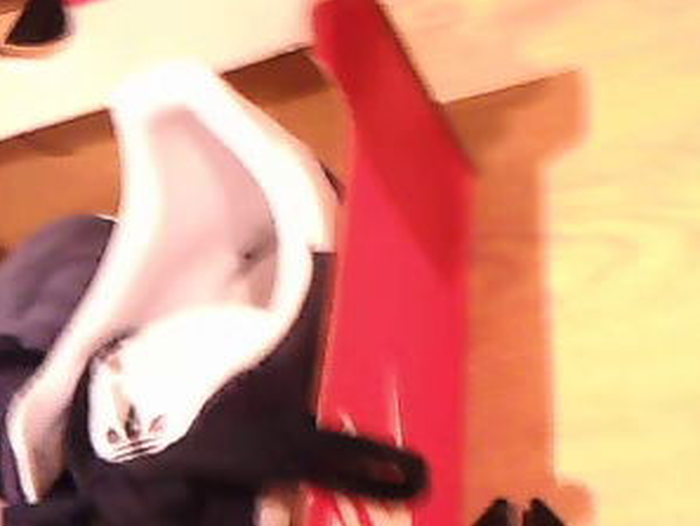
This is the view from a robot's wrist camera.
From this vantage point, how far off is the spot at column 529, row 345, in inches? From the viewpoint of this photo, the spot at column 529, row 345 is 12.6 in away.
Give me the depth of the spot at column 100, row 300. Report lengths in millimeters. From the viewpoint of this photo, the spot at column 100, row 300 is 277 mm away.
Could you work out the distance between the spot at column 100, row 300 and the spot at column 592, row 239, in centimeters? The real-world distance between the spot at column 100, row 300 and the spot at column 592, row 239 is approximately 15.0 cm.
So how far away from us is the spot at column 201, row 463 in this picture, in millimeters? From where the picture was taken, the spot at column 201, row 463 is about 222 mm away.
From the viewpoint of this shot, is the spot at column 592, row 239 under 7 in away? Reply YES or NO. NO.
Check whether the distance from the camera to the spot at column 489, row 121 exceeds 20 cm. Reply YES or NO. YES.
